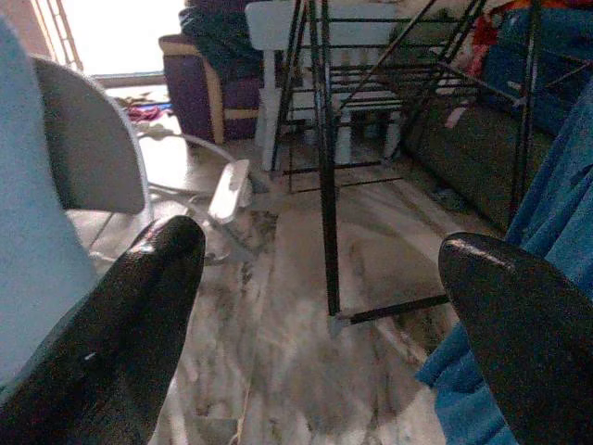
> In terms of depth, which comes first from the camera: the surface at (82, 197) or the surface at (397, 321)?
The surface at (82, 197).
> Depth estimate for the surface at (220, 191), please.
118.6cm.
> How far from the surface at (355, 337) is the surface at (220, 191)?
59.3cm.
> What's the as-the-crow-flies distance from the surface at (567, 398) to the surface at (55, 88)?
54.2cm.
> I need to know if the surface at (55, 88) is closer than 100cm to the camera. Yes or no?
Yes.
